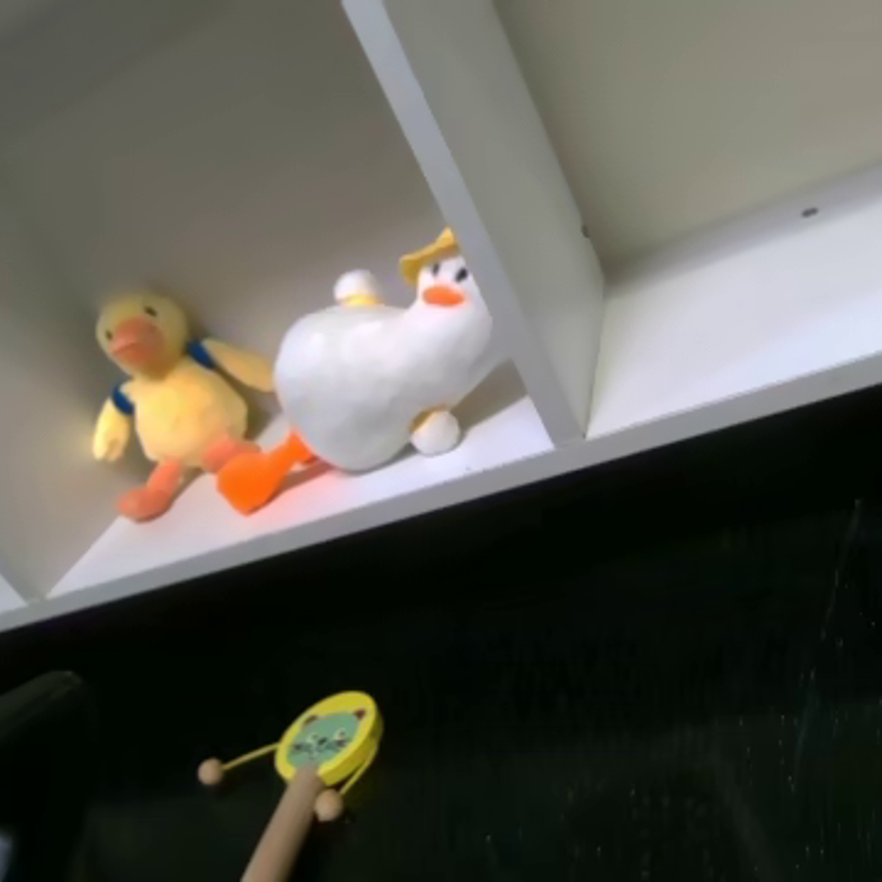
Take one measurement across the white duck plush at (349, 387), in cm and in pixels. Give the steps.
Physical size ≈ 7.5 cm
Opposite edges: (316, 311), (381, 462)
Size in pixels = sqrt((381 - 316)^2 + (462 - 311)^2) = 164 px
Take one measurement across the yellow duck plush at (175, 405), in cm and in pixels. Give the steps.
Physical size ≈ 8.8 cm
Opposite edges: (104, 404), (246, 407)
Size in pixels = sqrt((246 - 104)^2 + (407 - 404)^2) = 142 px
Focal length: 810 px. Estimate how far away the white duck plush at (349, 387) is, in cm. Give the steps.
Distance from the camera = focal length * physical size / size in pixels = 810 * 7.5 / 164 = 37.0 cm
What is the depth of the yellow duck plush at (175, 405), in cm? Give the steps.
Distance from the camera = focal length * physical size / size in pixels = 810 * 8.8 / 142 = 50.2 cm
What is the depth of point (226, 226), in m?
0.476
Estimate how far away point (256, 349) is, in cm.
51.6
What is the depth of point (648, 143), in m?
0.441
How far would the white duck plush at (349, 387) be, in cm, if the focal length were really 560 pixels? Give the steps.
Distance from the camera = focal length * physical size / size in pixels = 560 * 7.5 / 164 = 25.6 cm
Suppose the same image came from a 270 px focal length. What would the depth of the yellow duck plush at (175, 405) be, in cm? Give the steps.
Distance from the camera = focal length * physical size / size in pixels = 270 * 8.8 / 142 = 16.7 cm
